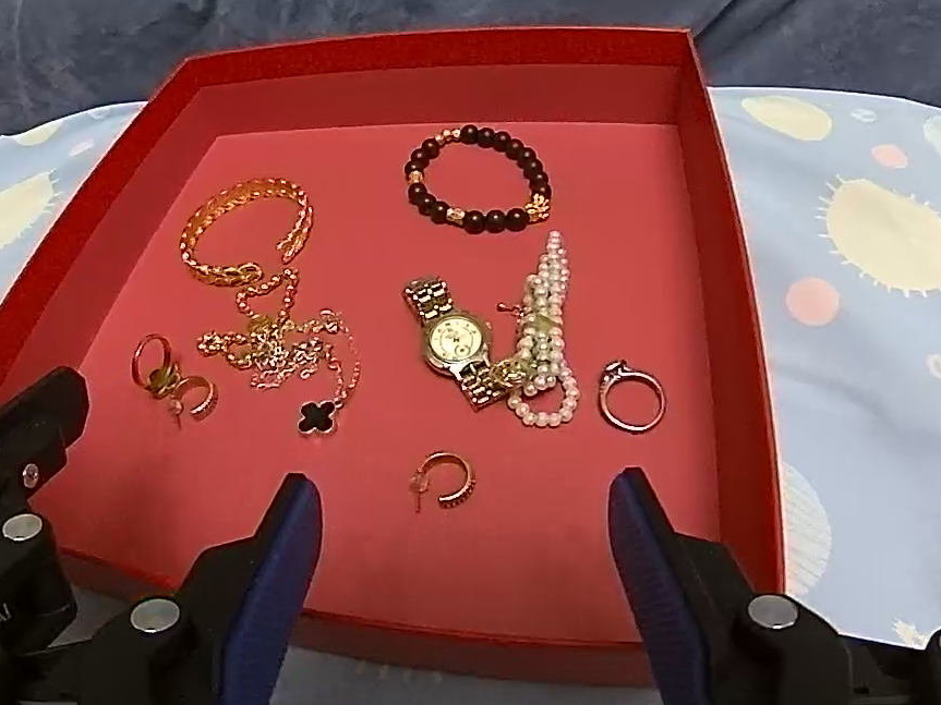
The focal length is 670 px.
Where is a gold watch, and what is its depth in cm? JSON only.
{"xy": [457, 340], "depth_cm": 21.5}
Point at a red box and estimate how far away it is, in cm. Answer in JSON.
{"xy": [499, 586], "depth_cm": 16.9}
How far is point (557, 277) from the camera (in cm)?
21.4
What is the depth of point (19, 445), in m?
0.12
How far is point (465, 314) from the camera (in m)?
0.22
